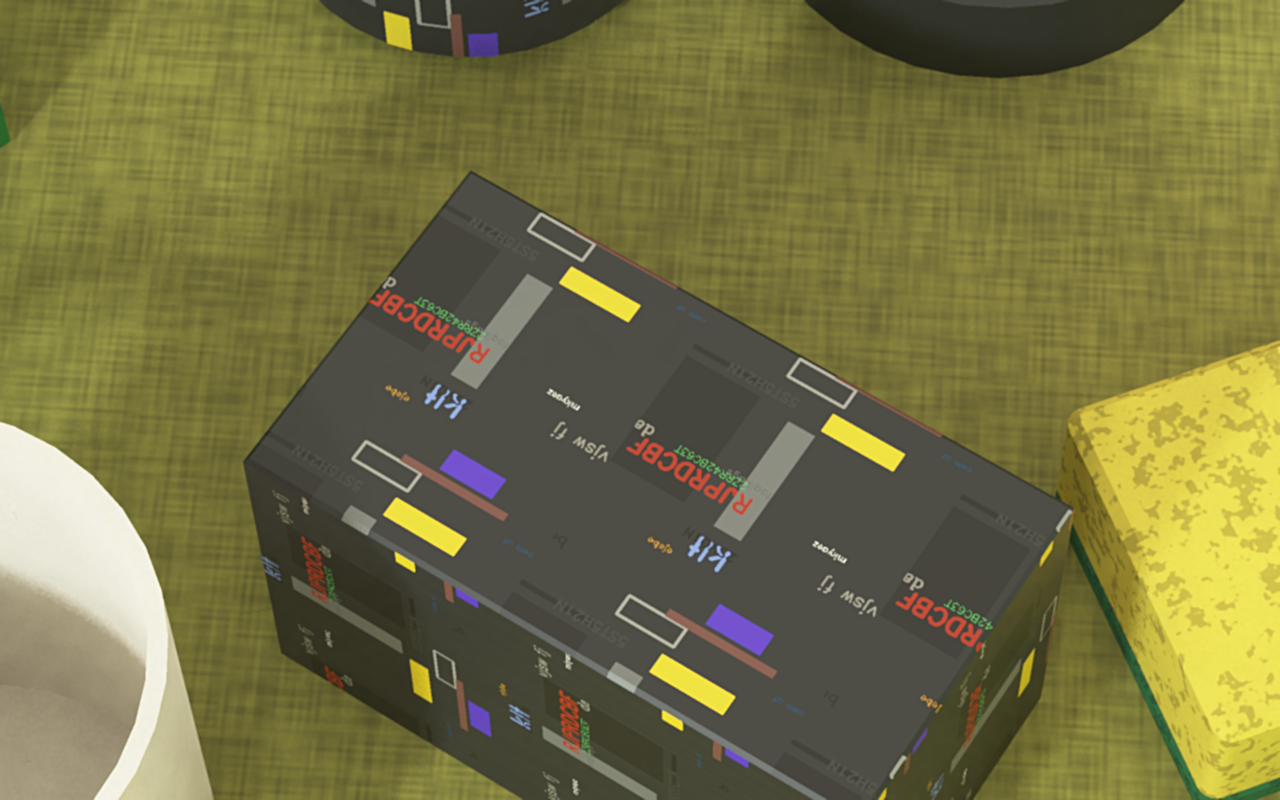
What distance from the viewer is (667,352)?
68.8cm

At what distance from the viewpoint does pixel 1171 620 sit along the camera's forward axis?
0.71 meters

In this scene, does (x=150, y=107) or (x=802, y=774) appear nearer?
(x=802, y=774)

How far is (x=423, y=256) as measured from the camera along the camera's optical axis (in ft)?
2.29

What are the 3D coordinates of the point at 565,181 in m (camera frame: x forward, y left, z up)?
(0.790, 0.014, 0.041)

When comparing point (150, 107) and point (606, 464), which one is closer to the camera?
point (606, 464)

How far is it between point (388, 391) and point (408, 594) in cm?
3.3

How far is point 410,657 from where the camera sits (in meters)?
0.71

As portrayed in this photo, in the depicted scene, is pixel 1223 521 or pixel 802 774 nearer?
pixel 802 774

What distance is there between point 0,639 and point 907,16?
0.20 meters

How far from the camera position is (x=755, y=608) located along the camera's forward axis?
0.67m

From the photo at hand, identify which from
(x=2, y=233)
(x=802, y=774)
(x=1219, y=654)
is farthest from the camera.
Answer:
(x=2, y=233)

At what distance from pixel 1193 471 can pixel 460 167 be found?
0.16 m

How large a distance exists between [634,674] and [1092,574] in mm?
117

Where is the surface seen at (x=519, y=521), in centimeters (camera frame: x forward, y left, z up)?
(67.4, 1.9, -1.9)

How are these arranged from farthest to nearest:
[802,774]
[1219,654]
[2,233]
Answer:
[2,233]
[1219,654]
[802,774]

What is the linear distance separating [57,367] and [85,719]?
2.86 inches

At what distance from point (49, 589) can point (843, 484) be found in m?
0.13

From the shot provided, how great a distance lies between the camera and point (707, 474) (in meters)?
0.68

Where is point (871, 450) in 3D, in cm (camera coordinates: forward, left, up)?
(67.9, -3.7, -0.8)

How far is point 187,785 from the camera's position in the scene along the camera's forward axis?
66.2cm

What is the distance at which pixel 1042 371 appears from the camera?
77.0cm

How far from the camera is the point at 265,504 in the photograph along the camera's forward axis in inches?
27.14
